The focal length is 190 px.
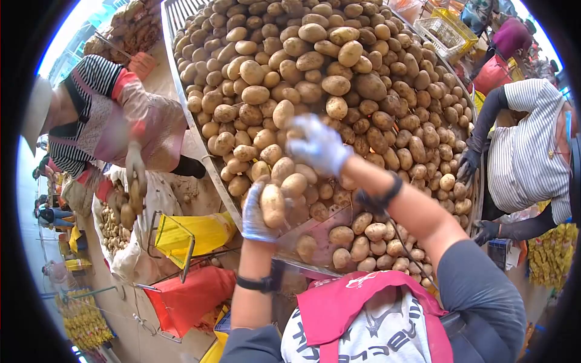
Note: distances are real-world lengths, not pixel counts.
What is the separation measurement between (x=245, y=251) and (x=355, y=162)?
0.25 m

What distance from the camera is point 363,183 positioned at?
288 mm

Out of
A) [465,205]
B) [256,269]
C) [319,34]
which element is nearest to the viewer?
[256,269]

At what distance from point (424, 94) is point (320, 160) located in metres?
0.50

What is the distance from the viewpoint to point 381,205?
0.29 m

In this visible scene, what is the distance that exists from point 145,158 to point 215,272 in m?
0.97

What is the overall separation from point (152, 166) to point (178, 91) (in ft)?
1.52

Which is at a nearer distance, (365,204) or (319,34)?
(365,204)

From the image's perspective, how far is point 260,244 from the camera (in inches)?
12.86

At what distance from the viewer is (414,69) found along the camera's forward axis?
1.444 ft

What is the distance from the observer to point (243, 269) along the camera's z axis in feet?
1.02

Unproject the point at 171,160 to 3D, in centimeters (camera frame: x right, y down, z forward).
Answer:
(-75.2, -11.9, 87.7)

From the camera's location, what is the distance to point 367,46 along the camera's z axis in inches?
17.59

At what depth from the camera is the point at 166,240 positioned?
68.8 cm

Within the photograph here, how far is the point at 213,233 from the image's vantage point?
91.2 cm

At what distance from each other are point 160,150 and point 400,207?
106.0cm

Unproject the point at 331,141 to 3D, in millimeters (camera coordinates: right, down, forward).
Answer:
(51, -66, 302)

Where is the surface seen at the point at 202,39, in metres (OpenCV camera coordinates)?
(-0.380, -0.546, 0.478)

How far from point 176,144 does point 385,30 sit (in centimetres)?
115.2

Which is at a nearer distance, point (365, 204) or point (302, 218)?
point (365, 204)

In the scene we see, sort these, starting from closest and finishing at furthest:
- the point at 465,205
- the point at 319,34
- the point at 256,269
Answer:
the point at 256,269
the point at 319,34
the point at 465,205

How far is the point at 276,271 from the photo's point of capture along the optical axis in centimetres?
35.9
